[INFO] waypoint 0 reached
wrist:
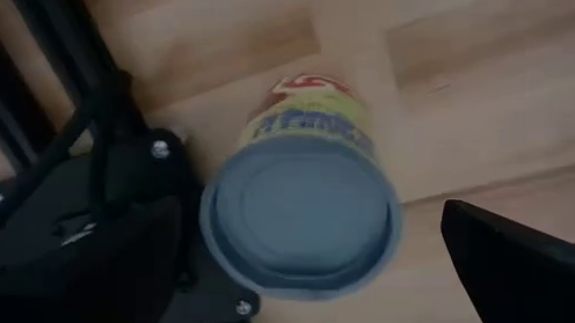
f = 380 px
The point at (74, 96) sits 0.192 metres from the camera.
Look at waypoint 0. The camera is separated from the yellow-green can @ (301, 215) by 0.127 metres.
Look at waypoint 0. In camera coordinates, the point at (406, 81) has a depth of 0.182 metres.
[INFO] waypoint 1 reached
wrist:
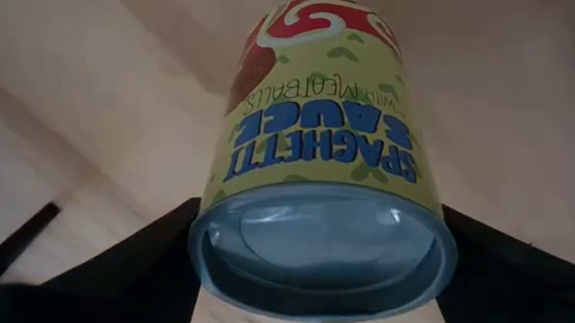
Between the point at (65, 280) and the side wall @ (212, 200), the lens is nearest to the point at (65, 280).
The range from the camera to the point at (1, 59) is 0.222 metres.
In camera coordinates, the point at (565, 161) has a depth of 0.169 metres.
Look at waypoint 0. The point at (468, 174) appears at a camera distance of 0.200 metres.
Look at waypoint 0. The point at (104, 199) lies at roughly 0.197 metres from the camera.
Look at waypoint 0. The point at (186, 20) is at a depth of 0.182 metres.
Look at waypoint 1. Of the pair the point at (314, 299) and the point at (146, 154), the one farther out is the point at (146, 154).
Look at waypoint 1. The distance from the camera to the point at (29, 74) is 0.222 metres.
